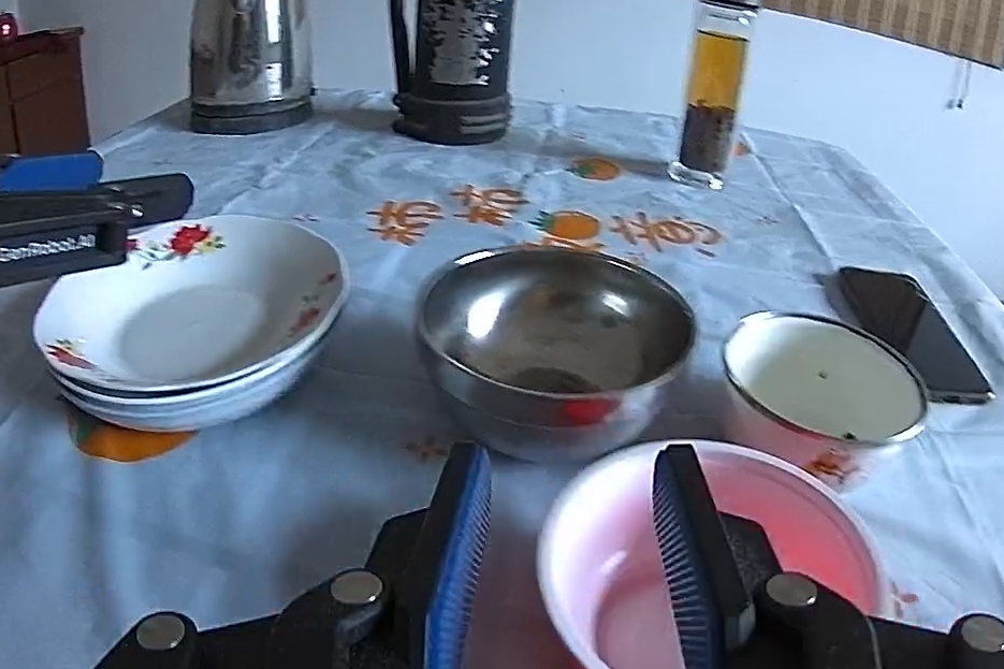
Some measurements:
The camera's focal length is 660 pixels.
> Which way along the image's horizontal axis does the white-lined enamel bowl at column 823, row 384 need to go to meet the steel bowl at column 554, row 343? Reply with left or right. Format: JSON
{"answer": "left"}
> Which direction, right or left, would a robot push the white-lined enamel bowl at column 823, row 384 to get it to the red plastic bowl at column 621, row 594? Format: JSON
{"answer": "left"}
> camera-relative depth of the white-lined enamel bowl at column 823, row 384 versus the red plastic bowl at column 621, row 594: farther or closer? Format: JSON
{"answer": "farther"}
> To get the black phone over to the steel bowl at column 554, row 343, would it have to go right or left in the image? Format: JSON
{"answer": "left"}
